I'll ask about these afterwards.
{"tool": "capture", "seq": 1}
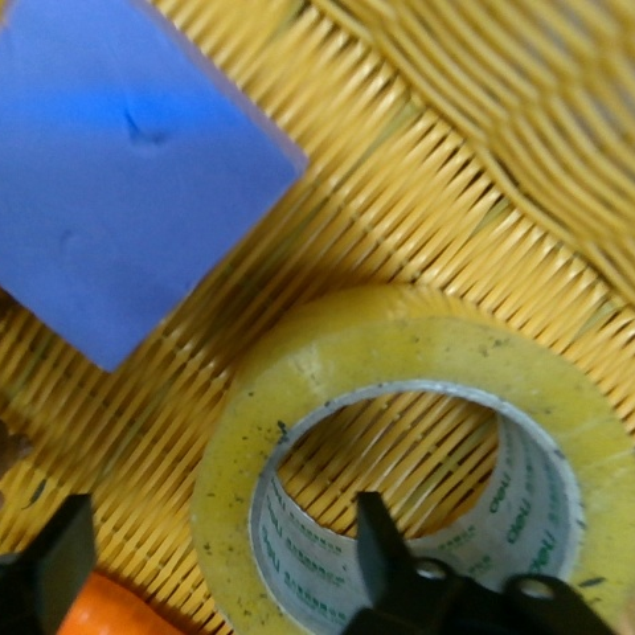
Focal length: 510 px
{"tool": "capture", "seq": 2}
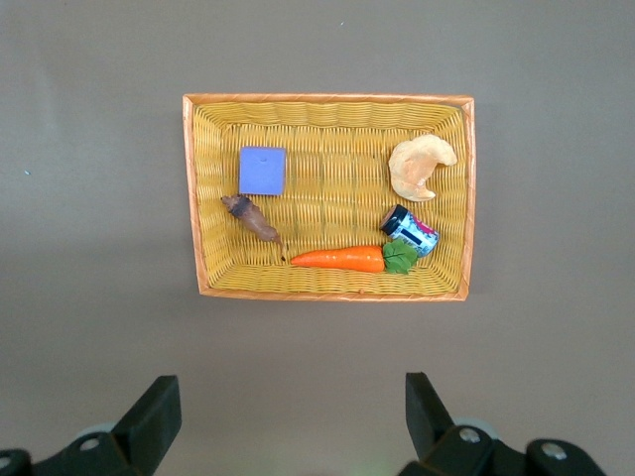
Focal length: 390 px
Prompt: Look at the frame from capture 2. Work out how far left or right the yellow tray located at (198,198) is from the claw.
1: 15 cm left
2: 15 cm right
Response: 1

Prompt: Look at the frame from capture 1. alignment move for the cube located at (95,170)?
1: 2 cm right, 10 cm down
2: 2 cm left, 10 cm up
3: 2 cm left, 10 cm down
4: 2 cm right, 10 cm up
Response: 2

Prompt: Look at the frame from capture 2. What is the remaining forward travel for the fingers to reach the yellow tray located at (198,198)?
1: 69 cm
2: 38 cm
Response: 2

